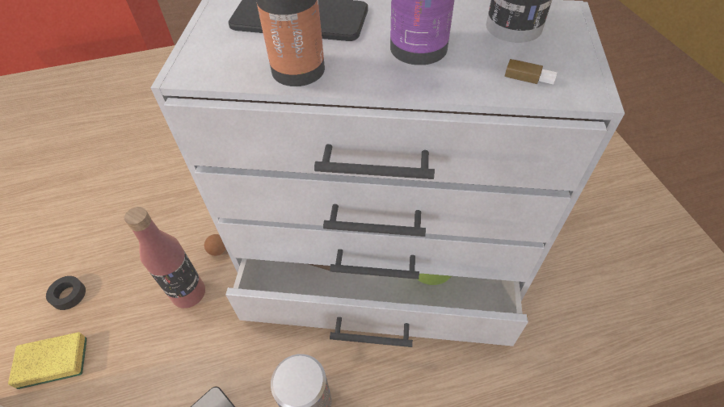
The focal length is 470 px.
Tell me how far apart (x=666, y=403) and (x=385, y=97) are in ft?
5.023

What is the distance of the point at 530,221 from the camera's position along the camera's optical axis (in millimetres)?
584

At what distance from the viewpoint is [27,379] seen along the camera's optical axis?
723 mm

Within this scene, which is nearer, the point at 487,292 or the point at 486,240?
the point at 486,240

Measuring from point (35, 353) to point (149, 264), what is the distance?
0.818ft

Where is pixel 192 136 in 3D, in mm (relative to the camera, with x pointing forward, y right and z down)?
(528, -189, -74)

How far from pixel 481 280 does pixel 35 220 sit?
2.848 ft

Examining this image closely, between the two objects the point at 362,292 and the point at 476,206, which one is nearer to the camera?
the point at 476,206

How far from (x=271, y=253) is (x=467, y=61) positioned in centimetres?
39.7

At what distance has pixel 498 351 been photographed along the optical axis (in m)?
0.758

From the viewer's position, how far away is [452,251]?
657mm

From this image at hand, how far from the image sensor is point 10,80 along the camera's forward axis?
3.980ft

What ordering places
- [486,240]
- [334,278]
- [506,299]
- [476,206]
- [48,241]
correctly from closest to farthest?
1. [476,206]
2. [486,240]
3. [506,299]
4. [334,278]
5. [48,241]

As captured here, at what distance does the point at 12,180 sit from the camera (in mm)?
1004

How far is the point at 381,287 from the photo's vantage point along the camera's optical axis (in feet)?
2.687

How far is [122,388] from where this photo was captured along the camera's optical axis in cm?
73.7

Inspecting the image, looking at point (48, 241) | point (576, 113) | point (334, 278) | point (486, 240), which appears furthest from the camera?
point (48, 241)

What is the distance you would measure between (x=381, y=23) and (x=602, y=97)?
0.254 m

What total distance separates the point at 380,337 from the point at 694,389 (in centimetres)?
49.0

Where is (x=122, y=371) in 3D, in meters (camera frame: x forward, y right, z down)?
(0.752, -0.380, 0.267)

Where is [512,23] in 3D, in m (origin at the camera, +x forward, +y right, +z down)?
(0.510, 0.162, -0.194)

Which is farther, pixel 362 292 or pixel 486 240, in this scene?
pixel 362 292

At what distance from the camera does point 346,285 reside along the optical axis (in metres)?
0.822
